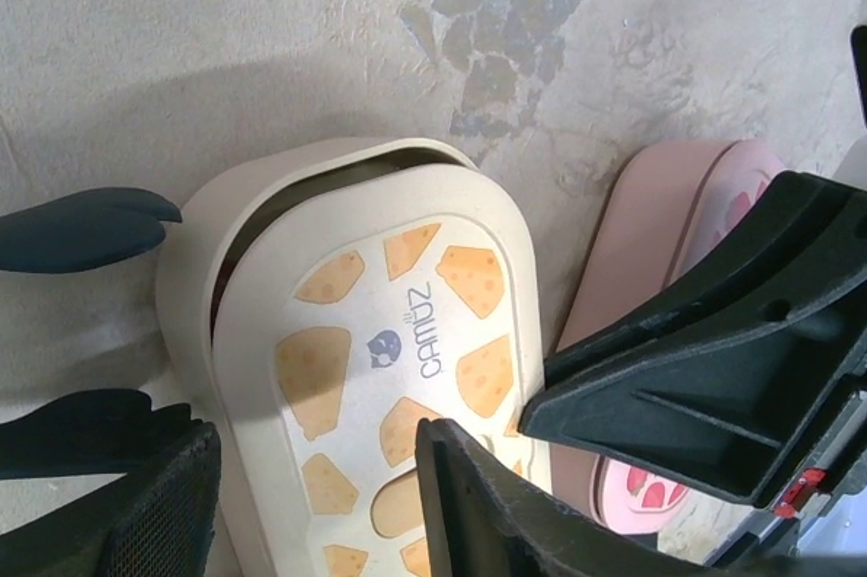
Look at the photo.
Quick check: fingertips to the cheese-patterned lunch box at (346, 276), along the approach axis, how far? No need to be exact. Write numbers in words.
three centimetres
